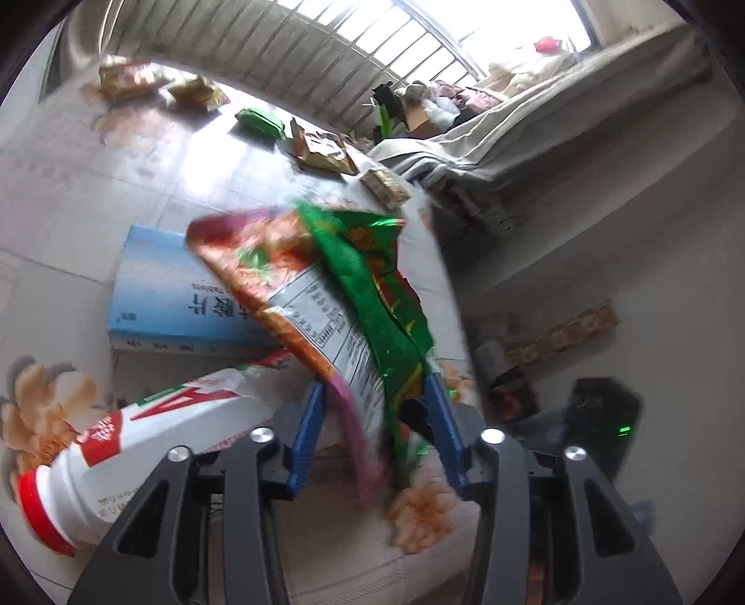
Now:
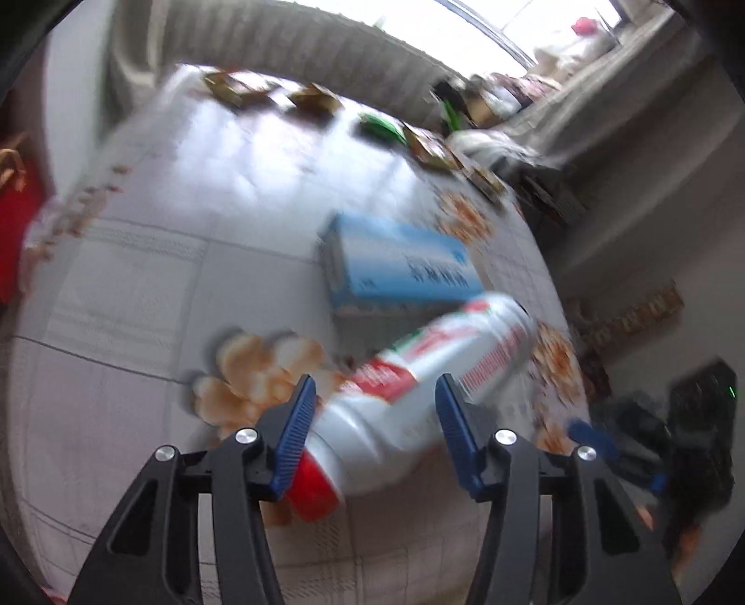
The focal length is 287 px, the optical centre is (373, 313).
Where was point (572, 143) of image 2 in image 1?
[506, 155]
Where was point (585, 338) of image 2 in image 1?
[510, 354]
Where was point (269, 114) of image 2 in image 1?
[145, 110]
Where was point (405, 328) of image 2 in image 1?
[196, 368]
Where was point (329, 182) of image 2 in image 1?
[165, 187]
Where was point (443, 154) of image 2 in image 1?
[330, 152]
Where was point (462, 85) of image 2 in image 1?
[403, 90]
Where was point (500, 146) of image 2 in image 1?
[426, 152]
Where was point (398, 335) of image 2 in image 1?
[185, 375]
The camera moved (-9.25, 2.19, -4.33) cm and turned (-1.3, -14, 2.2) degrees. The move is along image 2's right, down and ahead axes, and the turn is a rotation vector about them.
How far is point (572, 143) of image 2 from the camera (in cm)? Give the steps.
Match in image 1: (506, 155)
Lens distortion: too large to triangulate
Depth ≈ 76.0 cm
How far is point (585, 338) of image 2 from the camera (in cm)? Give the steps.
Match in image 1: (510, 354)
Lens distortion: too large to triangulate
Depth ≈ 133.5 cm
